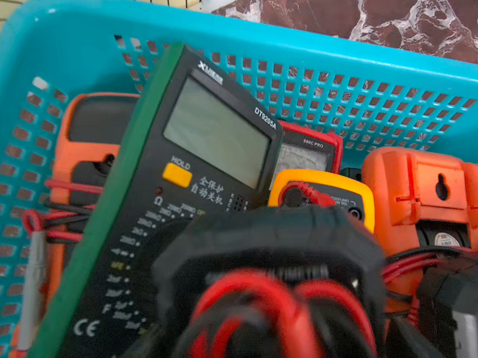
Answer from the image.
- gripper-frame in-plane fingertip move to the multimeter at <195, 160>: 43 millimetres left, 30 millimetres up
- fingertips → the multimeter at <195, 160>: 86 millimetres
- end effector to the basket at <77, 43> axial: 136 millimetres
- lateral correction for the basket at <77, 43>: left
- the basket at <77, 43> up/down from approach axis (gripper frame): 78 millimetres up
